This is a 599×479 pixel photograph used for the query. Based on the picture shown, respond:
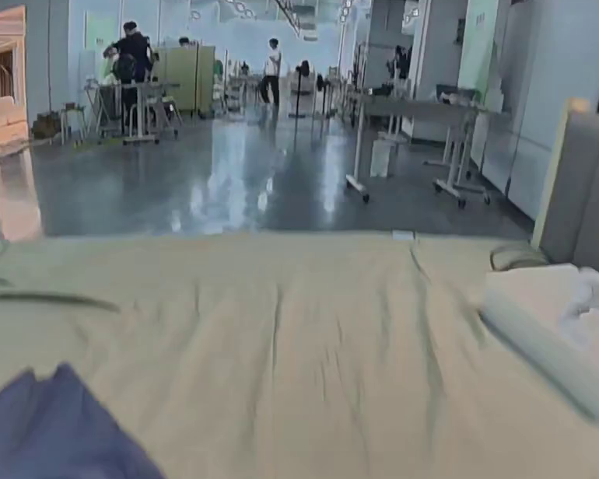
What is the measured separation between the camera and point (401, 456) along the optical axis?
39.0cm

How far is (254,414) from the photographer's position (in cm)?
44.4

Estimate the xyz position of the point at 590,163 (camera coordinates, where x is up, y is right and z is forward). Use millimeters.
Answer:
(187, 578, 776)

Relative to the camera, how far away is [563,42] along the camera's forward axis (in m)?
2.51

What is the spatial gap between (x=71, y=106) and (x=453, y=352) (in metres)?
6.70

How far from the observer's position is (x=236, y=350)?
0.56 meters

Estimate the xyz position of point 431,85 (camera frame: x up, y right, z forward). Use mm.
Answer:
(2063, 1616, 5448)

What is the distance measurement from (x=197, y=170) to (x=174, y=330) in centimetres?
346.4

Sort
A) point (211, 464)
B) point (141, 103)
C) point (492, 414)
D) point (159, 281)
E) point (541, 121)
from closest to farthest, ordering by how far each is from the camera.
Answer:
point (211, 464)
point (492, 414)
point (159, 281)
point (541, 121)
point (141, 103)

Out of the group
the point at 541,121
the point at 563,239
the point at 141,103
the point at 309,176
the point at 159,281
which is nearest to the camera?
the point at 159,281

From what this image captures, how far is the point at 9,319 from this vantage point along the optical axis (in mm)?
619

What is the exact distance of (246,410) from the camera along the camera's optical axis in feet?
1.48

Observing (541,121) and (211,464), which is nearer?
(211,464)

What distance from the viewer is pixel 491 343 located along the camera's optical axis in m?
0.58

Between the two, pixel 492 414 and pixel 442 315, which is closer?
pixel 492 414

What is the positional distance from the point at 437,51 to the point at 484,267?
5.29m

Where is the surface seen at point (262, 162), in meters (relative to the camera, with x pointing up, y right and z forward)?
(0.721, -0.348, 4.154)

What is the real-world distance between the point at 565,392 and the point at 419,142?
543.3 cm

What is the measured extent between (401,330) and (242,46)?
6.71 meters

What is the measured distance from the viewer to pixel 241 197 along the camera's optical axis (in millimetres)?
3083

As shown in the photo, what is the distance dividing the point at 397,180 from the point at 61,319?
3455 mm

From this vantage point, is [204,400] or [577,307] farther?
[577,307]

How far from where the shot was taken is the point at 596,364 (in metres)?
0.44
